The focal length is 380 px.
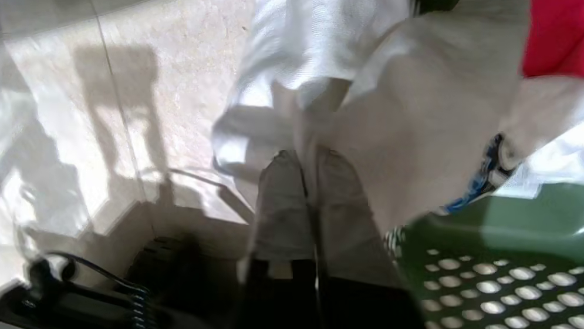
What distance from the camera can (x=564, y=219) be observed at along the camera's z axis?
0.45 m

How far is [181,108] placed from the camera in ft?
1.83

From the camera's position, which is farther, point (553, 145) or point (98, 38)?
point (98, 38)

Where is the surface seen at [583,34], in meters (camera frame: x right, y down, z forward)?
(0.225, -0.100, 0.301)

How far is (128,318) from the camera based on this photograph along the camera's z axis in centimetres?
40.3

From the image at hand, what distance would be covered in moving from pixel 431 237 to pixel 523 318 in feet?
0.45

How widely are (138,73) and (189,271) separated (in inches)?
12.00

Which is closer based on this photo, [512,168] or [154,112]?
[512,168]

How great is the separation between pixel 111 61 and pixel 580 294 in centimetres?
66.5

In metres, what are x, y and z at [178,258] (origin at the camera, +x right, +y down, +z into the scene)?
(-0.166, 0.136, 0.536)

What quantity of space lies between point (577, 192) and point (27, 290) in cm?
65.4

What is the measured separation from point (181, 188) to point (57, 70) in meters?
0.28

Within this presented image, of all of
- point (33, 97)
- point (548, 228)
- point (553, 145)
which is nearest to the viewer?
point (553, 145)

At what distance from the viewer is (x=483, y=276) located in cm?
43.0

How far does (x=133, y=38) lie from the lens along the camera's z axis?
54.4cm

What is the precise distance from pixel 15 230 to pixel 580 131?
95.2 cm

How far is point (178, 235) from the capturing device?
0.63 m

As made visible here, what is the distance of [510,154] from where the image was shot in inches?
13.67

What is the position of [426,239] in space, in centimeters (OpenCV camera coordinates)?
(17.2, 9.7, 48.7)

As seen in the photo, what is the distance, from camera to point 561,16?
30.7 centimetres

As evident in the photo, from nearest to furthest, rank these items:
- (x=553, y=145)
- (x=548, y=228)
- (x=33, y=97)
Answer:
(x=553, y=145) < (x=548, y=228) < (x=33, y=97)

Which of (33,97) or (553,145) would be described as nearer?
(553,145)

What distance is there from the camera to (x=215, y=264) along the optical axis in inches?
24.69
